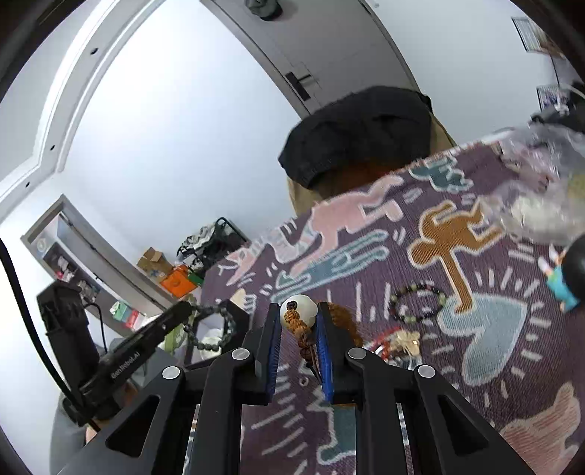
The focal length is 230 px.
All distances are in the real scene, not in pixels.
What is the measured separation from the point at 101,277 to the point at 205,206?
7.017ft

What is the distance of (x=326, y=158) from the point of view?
59.7 centimetres

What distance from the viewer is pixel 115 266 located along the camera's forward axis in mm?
2213

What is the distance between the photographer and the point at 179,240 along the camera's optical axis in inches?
87.47

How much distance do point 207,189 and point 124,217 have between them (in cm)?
116.2

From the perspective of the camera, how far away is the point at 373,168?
24.79 inches

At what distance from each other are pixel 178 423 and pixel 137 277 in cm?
302.0

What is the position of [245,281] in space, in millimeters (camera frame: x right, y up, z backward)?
(-108, -101, -511)

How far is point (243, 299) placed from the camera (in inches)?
18.26

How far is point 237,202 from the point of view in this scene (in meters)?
1.929

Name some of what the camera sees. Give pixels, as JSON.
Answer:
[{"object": "brown bracelet", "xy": [300, 327]}, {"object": "plastic bag", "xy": [546, 189]}]

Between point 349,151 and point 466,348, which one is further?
point 349,151

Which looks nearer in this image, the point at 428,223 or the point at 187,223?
the point at 428,223

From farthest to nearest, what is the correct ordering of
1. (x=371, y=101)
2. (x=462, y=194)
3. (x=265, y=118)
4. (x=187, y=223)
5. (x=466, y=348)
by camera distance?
(x=187, y=223)
(x=265, y=118)
(x=371, y=101)
(x=462, y=194)
(x=466, y=348)

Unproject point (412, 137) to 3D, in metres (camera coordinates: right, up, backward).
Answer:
(0.310, 0.267, -0.499)

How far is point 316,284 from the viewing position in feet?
1.222

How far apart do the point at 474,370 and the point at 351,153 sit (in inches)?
23.36

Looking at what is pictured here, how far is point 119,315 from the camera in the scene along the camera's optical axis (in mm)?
2717
